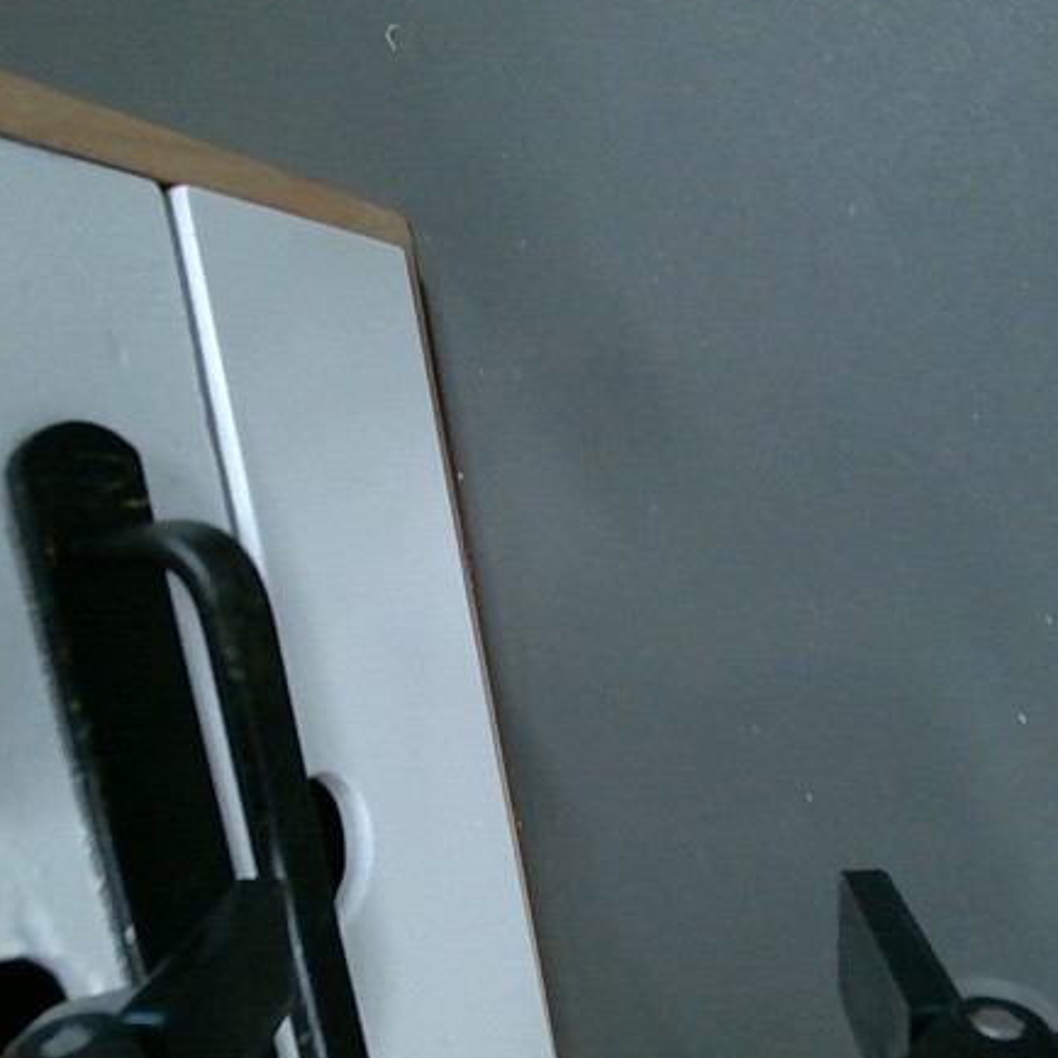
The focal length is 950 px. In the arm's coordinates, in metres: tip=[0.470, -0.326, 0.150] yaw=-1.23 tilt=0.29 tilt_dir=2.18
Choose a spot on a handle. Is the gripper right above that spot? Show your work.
Handle: at (208, 764)
Where the gripper would land: (730, 686)
Offset right in the image ≈ -0.086 m
Offset up in the image ≈ 0.018 m (measured parallel to the ground, though from here the point appears below the landing spot)
Image right, in the arm's axes = (cos(yaw), sin(yaw)) = (cos(-1.23), sin(-1.23)) = (0.334, -0.942)
Image up, in the arm's axes = (-sin(yaw), cos(yaw)) = (0.942, 0.334)
Move = offset right · image right + offset up · image up = -0.086 · (0.334, -0.942) + 0.018 · (0.942, 0.334) = (-0.012, 0.087) m
New position = tip + move = (0.470, -0.326) + (-0.012, 0.087) = (0.458, -0.239) m
Distance to move = √((-0.012)² + 0.087²) = 0.088 m
Lined up (within 0.02 m)? 0.088 ≥ 0.02, so no
